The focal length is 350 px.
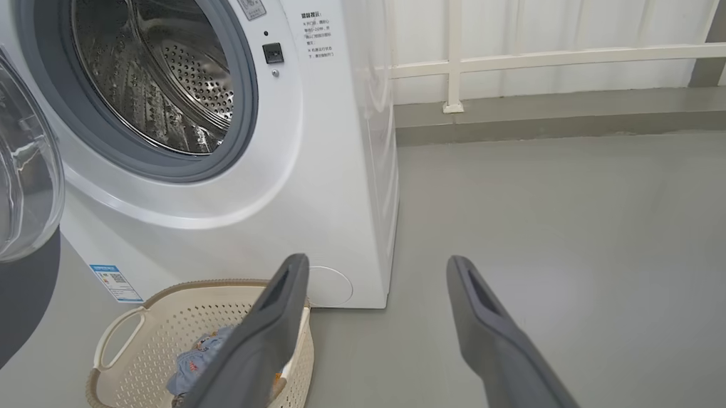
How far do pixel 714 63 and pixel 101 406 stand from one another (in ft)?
5.550

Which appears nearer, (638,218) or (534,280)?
(534,280)

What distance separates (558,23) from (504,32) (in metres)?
0.156

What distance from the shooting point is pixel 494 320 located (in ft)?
0.260

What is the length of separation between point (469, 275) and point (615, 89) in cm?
142.8

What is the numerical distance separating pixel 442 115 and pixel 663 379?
35.74 inches

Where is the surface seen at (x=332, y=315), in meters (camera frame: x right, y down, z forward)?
(-0.056, 0.202, 0.644)

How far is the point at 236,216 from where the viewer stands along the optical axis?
1.782 feet

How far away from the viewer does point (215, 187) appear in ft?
1.750

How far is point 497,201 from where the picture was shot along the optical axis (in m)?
0.876

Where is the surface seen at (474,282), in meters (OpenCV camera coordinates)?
(0.029, 0.021, 0.093)

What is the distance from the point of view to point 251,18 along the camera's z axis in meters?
0.388

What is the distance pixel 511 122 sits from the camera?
1119 mm

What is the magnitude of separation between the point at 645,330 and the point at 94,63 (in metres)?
0.916

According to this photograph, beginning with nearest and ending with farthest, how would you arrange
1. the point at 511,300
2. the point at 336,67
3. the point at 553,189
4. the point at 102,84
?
the point at 336,67, the point at 102,84, the point at 511,300, the point at 553,189

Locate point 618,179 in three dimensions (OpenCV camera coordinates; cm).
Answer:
(64.1, -6.2, 88.4)

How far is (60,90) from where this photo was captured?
0.473 meters

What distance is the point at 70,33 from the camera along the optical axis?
468 millimetres

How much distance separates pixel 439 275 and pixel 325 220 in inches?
11.54

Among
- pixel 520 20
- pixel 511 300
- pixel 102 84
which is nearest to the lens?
pixel 102 84

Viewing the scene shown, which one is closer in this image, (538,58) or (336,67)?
(336,67)

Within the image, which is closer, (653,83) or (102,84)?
(102,84)

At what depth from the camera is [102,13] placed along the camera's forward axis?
1.656ft
